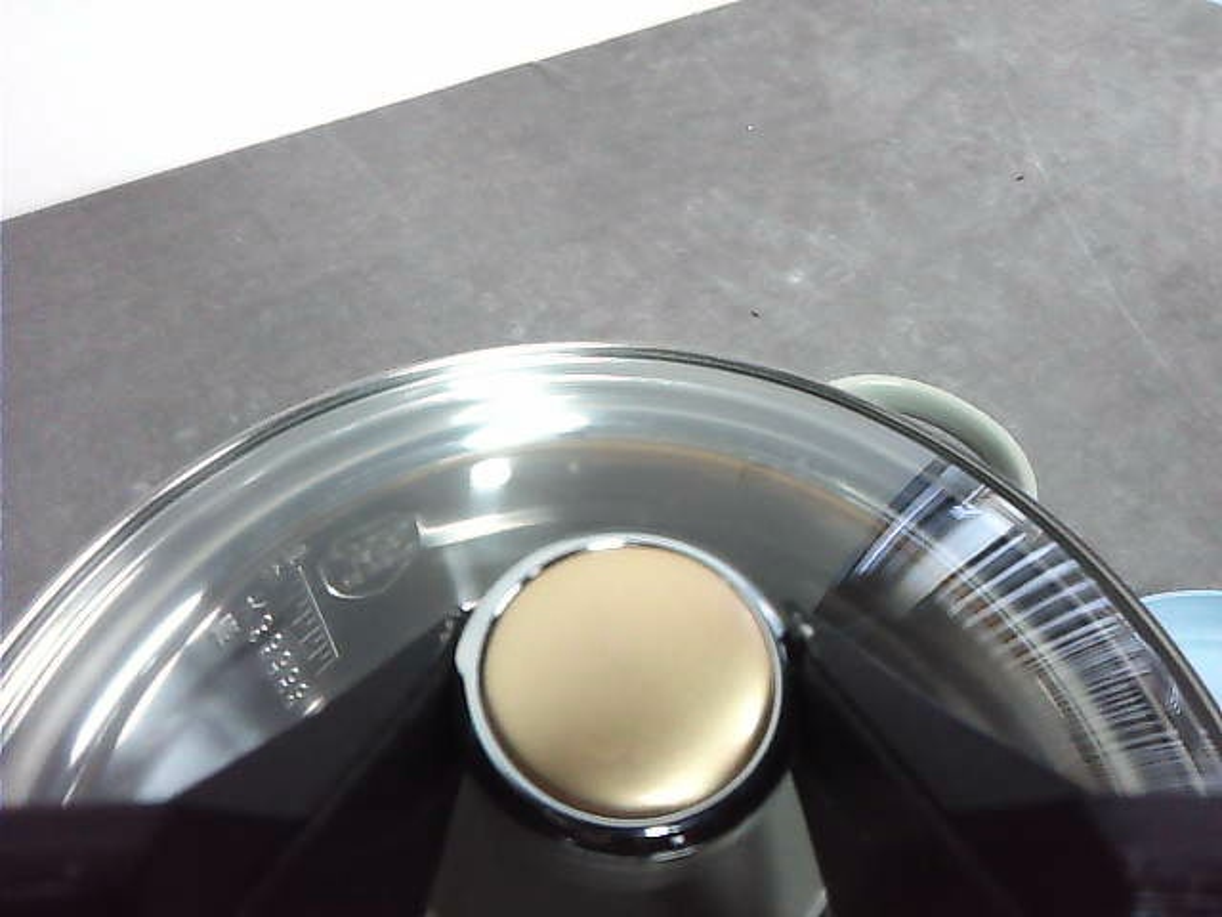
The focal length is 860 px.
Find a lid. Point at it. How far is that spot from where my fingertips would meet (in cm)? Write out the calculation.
Where the fingertips would meet: at (624, 634), depth ≈ 13.3 cm
Lid: at (770, 507), depth ≈ 17.3 cm
Forward = object depth - fingertip depth = 17.3 - 13.3 = 4.0 cm
Right of the fingertips ≈ 2.9 cm
Down from the fingertips ≈ -1.7 cm
Straight-line distance = √(forward² + right² + down²) = √(4.0² + 2.9² + (-1.7)²) = 5.2 cm
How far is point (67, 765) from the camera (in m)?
0.140
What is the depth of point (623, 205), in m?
0.514
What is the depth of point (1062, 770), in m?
0.145
